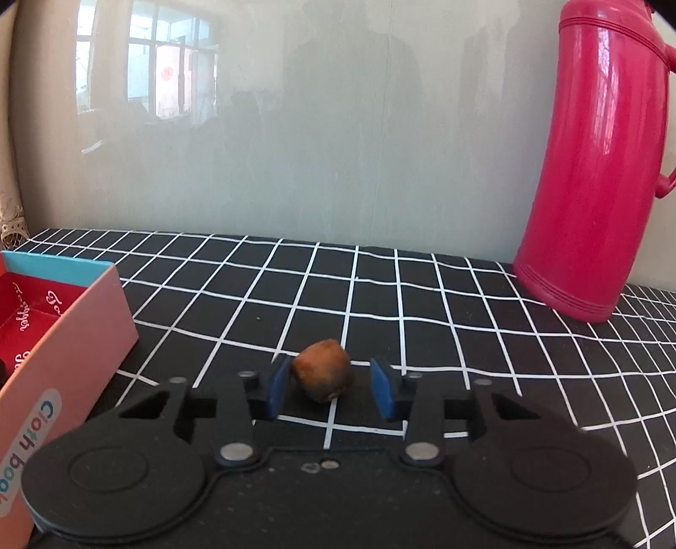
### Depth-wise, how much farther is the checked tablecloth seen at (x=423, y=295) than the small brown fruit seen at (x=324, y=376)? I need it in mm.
103 mm

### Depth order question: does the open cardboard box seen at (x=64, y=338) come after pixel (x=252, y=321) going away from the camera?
no

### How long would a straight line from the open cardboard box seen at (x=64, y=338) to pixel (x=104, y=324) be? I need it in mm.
35 mm

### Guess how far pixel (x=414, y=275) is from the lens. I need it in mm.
277 mm

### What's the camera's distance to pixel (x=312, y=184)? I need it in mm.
324 mm

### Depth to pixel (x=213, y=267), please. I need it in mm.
269 mm

